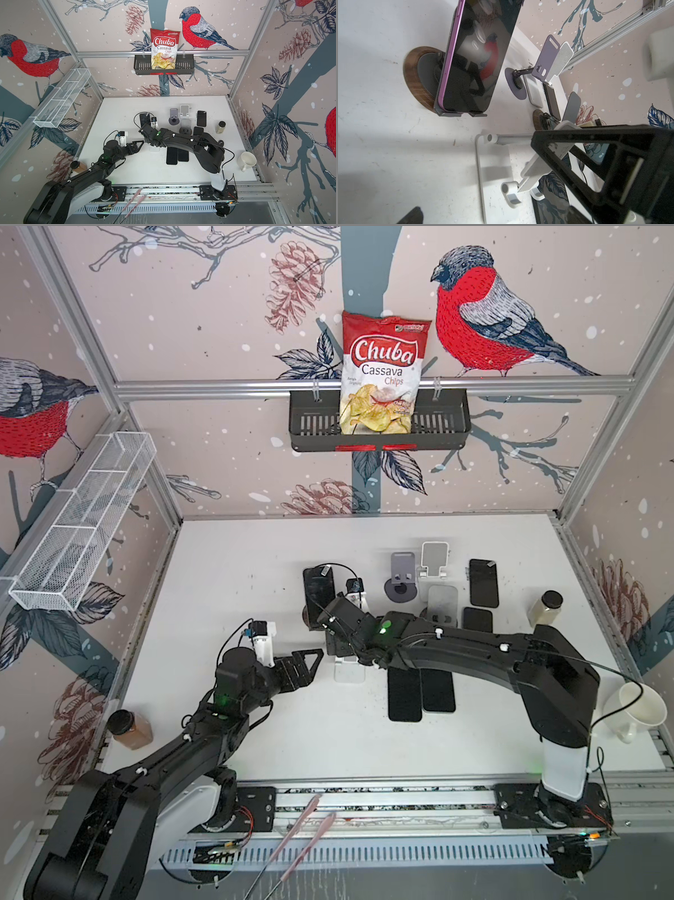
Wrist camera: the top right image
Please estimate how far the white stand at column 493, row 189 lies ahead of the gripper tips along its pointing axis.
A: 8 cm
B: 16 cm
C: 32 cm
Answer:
A: 8 cm
